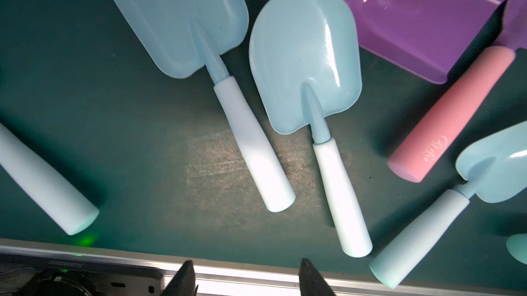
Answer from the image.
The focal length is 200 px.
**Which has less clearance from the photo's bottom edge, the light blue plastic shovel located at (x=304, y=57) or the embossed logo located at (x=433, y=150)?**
The embossed logo

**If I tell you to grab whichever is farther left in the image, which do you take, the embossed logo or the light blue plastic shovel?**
The light blue plastic shovel

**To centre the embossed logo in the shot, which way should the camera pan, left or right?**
Right

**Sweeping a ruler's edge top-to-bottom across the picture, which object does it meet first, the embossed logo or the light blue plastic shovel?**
The light blue plastic shovel

